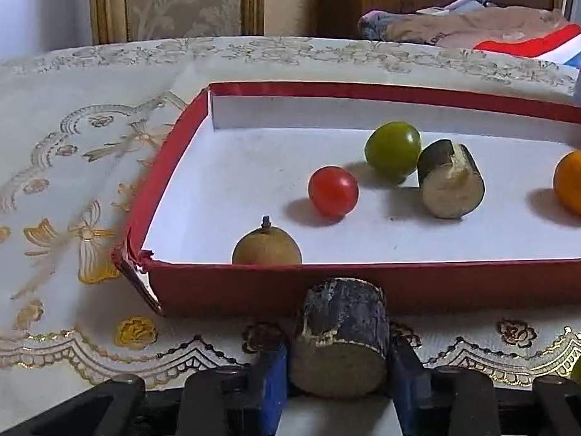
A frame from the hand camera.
**To pick up the cherry tomato at (334, 192), how wide is it across? (in millimeters) Number only.**
25

**Which is farther out, the brown fruit at (264, 245) or the red tray?**
red tray

